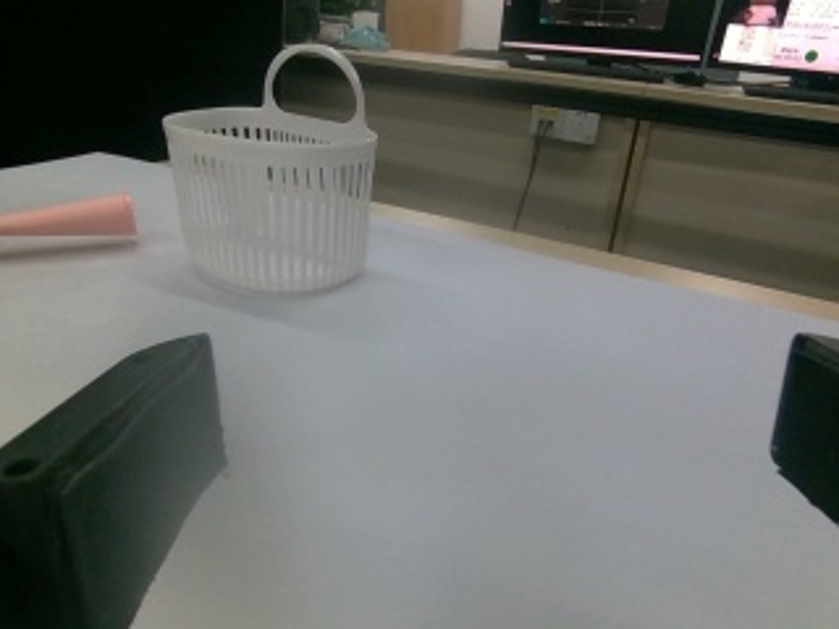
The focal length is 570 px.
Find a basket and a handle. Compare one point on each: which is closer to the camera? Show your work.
Basket: at (271, 163), depth ≈ 31.0 cm
Handle: at (305, 48), depth ≈ 36.5 cm
Depths: 31.0 < 36.5
Closer to the camera: basket
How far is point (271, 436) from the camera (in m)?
0.238
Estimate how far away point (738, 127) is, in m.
1.322
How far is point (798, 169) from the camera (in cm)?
130.9
